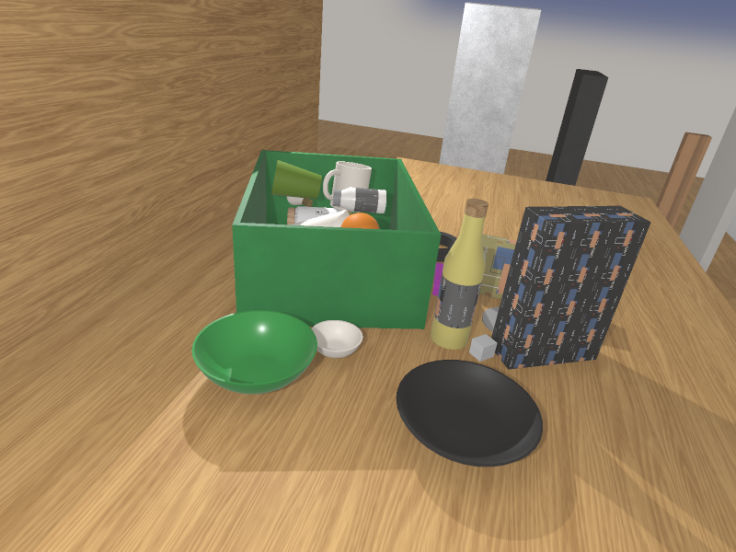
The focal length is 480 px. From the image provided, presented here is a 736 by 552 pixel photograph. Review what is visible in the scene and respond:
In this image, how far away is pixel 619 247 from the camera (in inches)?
25.94

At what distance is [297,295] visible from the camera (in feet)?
2.439

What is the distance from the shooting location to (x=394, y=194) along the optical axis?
1.078 m

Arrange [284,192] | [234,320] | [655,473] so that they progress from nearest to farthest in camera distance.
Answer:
[655,473] < [234,320] < [284,192]

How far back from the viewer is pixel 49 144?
714 mm

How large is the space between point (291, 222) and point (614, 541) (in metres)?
0.718

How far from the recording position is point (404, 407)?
0.602 metres

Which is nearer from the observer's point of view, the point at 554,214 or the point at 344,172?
the point at 554,214

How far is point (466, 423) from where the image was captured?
24.15 inches

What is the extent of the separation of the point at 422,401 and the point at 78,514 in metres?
0.394

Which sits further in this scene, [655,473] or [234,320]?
[234,320]

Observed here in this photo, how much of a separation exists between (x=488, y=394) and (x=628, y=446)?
0.588ft

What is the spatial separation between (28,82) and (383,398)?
2.122ft

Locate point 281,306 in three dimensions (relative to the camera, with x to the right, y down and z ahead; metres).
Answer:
(-0.135, 0.048, 0.750)

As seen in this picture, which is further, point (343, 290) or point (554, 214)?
point (343, 290)

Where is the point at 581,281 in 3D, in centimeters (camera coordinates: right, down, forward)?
(29.7, 0.8, 67.2)

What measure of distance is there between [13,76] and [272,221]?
0.539m

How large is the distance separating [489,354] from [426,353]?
0.097m

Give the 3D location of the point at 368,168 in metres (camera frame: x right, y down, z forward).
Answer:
(0.001, -0.220, 0.996)

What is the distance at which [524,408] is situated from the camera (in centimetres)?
61.7

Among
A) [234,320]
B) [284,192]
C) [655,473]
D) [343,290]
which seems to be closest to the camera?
[655,473]

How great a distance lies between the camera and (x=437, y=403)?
2.102 feet

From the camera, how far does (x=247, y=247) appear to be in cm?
69.6
